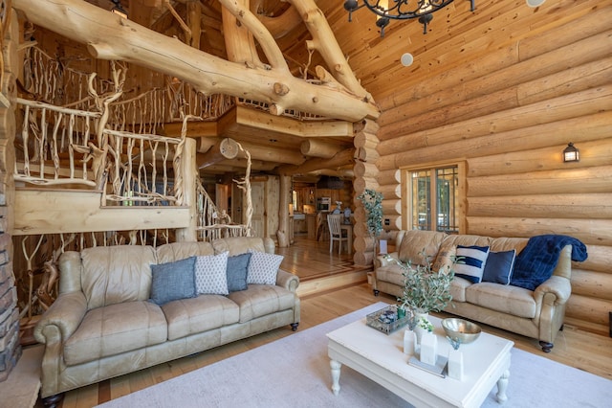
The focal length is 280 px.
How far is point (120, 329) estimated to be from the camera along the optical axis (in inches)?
84.0

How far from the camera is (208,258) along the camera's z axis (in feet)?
9.87

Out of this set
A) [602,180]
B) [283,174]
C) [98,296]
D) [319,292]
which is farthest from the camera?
[283,174]

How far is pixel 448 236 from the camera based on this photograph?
13.9 feet

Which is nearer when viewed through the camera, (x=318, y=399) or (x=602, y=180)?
(x=318, y=399)

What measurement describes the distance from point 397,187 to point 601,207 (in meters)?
2.73

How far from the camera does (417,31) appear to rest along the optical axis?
437 cm

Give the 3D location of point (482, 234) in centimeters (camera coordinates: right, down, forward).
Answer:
(264, 45, 412)

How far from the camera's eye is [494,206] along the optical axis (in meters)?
4.00

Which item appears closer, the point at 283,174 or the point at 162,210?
the point at 162,210

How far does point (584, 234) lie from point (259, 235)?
289 inches

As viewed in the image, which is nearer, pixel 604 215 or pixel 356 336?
pixel 356 336

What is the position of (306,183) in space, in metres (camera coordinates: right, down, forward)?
(0.02, -0.94, 12.55)

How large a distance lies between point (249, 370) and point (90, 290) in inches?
65.0

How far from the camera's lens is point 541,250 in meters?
3.20

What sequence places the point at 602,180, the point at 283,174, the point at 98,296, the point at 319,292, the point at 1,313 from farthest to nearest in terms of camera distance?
the point at 283,174 → the point at 319,292 → the point at 602,180 → the point at 98,296 → the point at 1,313

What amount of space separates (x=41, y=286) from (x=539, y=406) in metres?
4.42

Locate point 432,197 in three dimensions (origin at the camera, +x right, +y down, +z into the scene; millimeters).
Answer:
(2273, -112, 4938)

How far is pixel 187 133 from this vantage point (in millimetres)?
5258

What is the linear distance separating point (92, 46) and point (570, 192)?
561 centimetres

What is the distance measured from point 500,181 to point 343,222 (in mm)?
4075

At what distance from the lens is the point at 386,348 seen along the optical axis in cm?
198

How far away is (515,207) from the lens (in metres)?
3.79
